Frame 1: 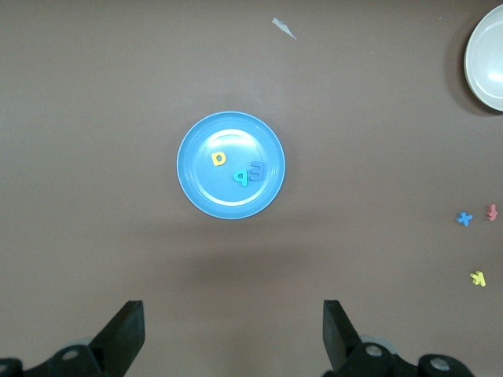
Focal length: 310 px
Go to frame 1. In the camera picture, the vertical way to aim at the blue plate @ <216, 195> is up.
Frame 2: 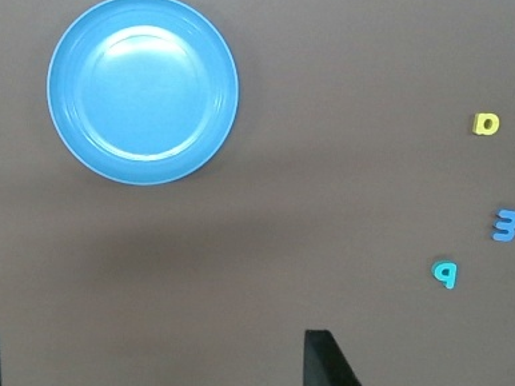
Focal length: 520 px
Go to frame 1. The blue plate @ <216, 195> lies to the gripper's left.
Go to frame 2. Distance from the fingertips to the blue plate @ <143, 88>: 0.409 metres.
